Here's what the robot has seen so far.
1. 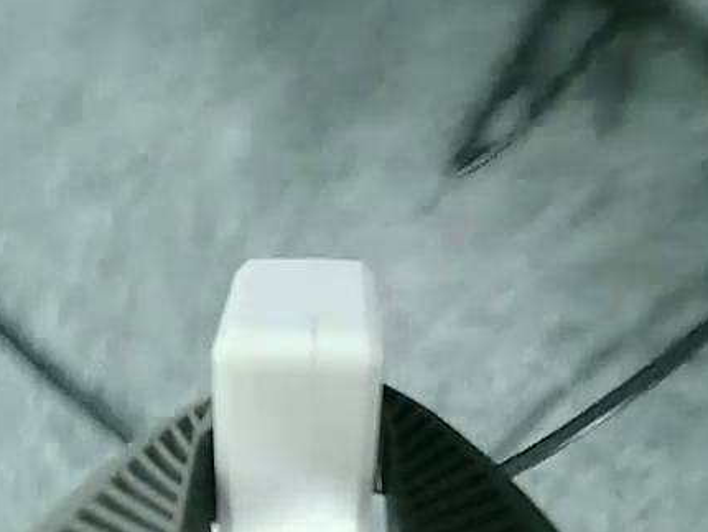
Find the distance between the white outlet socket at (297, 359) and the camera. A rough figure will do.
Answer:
0.10 m
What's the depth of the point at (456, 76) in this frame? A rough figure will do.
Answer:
0.20 m
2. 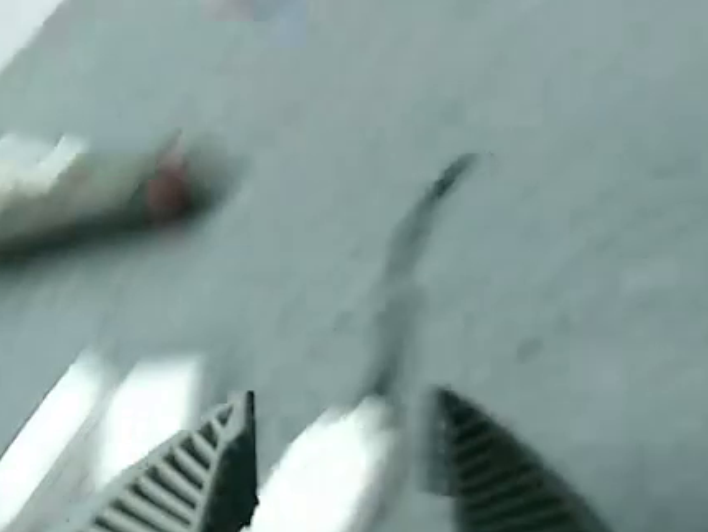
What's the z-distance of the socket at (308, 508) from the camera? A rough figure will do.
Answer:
0.22 m
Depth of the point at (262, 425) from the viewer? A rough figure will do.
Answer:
0.27 m
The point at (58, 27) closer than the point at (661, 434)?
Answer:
no
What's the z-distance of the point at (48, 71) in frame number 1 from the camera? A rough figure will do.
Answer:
0.20 m
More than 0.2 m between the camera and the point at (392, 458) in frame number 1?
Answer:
no
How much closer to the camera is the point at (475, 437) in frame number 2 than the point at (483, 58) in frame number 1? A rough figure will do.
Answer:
0.08 m
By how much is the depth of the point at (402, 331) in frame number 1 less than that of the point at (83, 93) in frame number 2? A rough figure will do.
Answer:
0.24 m
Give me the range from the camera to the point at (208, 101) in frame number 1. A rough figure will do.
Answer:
0.20 m
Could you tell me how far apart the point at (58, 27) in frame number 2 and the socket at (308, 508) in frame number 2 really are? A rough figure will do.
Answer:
0.42 m
